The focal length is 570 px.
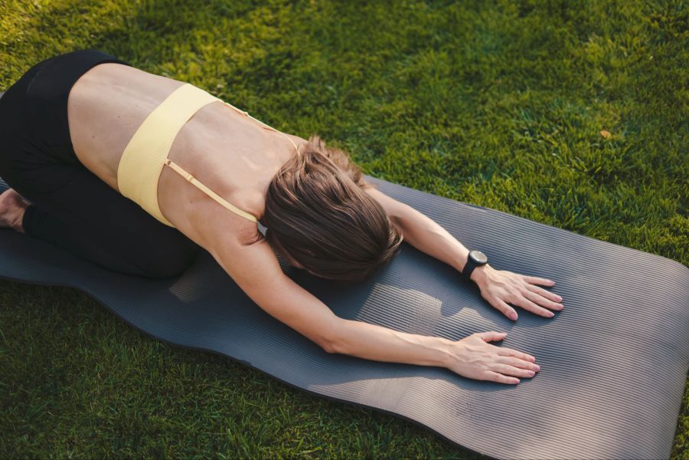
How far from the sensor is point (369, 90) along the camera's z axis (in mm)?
4156

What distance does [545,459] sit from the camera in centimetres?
234

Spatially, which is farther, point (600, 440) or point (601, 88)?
point (601, 88)

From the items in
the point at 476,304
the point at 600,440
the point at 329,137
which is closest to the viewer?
the point at 600,440

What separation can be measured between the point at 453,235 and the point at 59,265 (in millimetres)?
2137

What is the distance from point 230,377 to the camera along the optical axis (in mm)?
2768

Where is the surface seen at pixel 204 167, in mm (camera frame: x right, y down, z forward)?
(-608, -270, 2469)

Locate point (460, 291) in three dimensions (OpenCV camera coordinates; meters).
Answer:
(0.60, 0.32, 2.95)

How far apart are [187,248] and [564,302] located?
1.95 meters

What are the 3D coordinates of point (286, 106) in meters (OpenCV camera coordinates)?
(-0.42, -0.88, 4.10)

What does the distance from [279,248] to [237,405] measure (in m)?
0.79

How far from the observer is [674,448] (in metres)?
2.57

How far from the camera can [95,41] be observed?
170 inches

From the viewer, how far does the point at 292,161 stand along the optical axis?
101 inches

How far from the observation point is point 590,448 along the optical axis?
7.75 ft

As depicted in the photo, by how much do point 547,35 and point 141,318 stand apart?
135 inches

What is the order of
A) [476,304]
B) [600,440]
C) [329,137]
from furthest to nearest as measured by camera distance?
[329,137], [476,304], [600,440]

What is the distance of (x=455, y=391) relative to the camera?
257 centimetres

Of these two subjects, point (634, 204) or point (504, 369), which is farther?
point (634, 204)

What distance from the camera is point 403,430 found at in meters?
2.58

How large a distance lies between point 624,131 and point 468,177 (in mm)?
1074

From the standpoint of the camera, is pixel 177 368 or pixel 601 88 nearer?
pixel 177 368

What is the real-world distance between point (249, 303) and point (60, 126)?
1.23 metres
